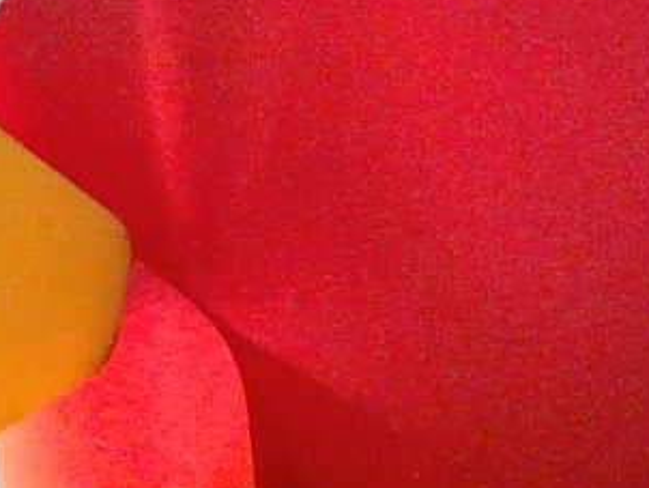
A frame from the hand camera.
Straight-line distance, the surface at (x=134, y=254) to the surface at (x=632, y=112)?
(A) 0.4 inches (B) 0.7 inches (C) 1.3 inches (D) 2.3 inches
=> (D) 2.3 inches
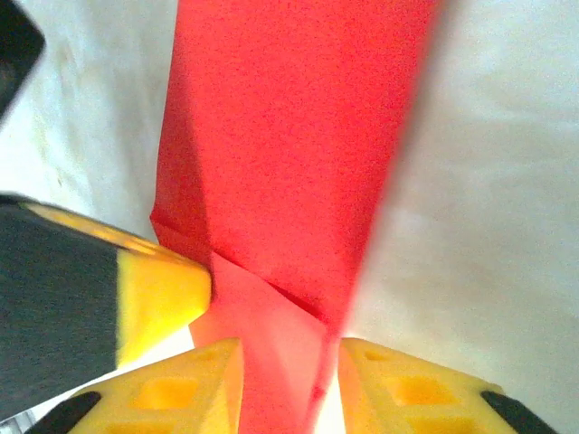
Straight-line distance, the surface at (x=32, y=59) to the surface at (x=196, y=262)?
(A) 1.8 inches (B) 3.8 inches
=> (B) 3.8 inches
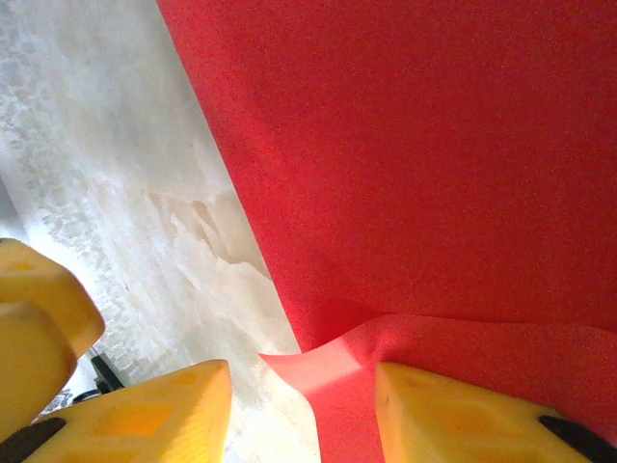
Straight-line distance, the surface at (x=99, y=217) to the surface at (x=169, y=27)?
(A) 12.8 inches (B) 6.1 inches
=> (B) 6.1 inches
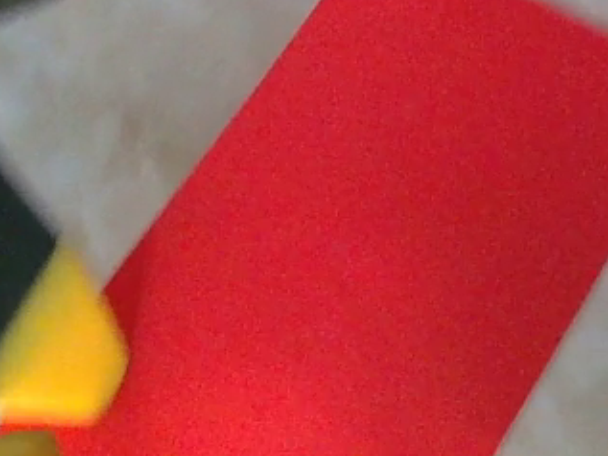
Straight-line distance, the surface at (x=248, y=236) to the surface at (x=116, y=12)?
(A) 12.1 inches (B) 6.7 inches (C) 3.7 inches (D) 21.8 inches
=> (C) 3.7 inches
